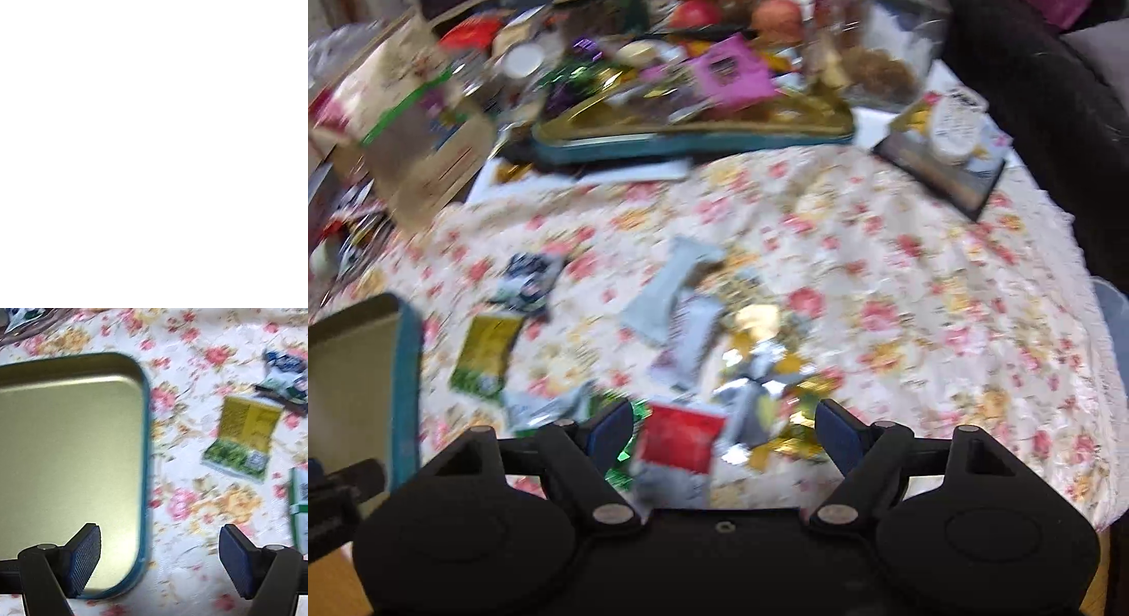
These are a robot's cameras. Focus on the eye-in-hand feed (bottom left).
Question: Any idea how wide the yellow-green pack near (x=244, y=440) is? (in cm)
Answer: 4.2 centimetres

Question: What is the distance between the camera and the tin near (x=140, y=475)? (in cm)
Answer: 26.4 centimetres

Question: What depth does the camera see the yellow-green pack near (x=244, y=440) at? (in cm)
Answer: 25.3 centimetres

